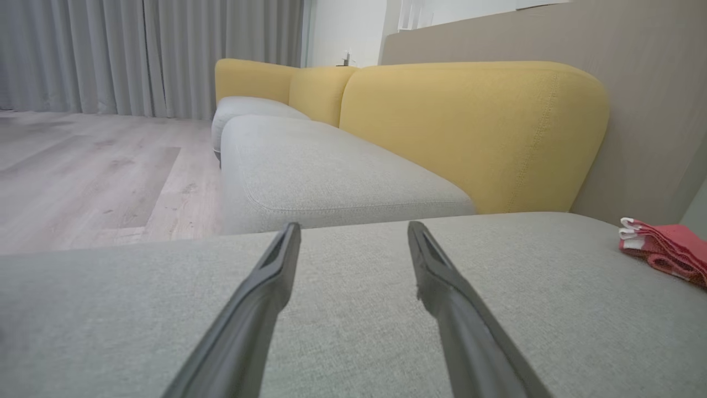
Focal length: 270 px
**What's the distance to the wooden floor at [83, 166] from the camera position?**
About 1363 mm

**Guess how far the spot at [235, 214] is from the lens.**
About 524 mm

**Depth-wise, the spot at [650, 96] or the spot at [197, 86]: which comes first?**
The spot at [650, 96]

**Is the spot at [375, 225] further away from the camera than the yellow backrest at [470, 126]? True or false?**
False

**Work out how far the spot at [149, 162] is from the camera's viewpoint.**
About 1558 mm

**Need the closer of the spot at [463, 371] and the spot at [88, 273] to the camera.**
The spot at [463, 371]

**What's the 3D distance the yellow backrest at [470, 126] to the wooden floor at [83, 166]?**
About 1864 mm

